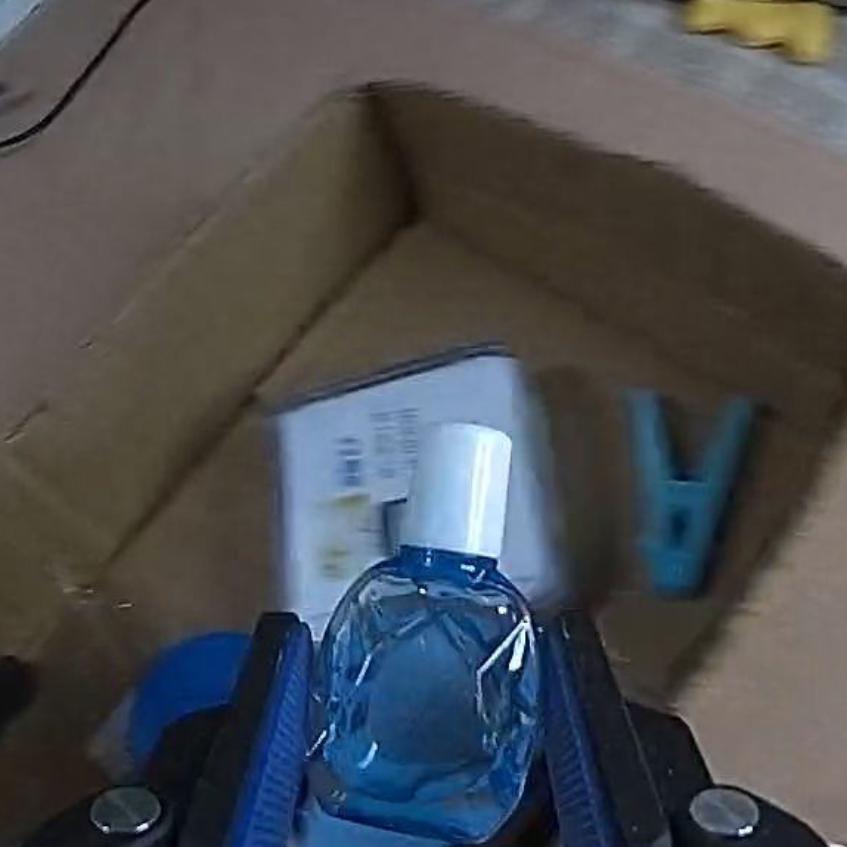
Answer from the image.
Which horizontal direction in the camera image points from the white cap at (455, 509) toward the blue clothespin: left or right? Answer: right
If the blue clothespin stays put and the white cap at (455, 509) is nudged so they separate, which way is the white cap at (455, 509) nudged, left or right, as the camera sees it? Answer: left
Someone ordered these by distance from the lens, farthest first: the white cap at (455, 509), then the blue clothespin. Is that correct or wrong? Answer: wrong
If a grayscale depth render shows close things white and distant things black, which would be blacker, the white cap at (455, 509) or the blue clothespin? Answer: the blue clothespin
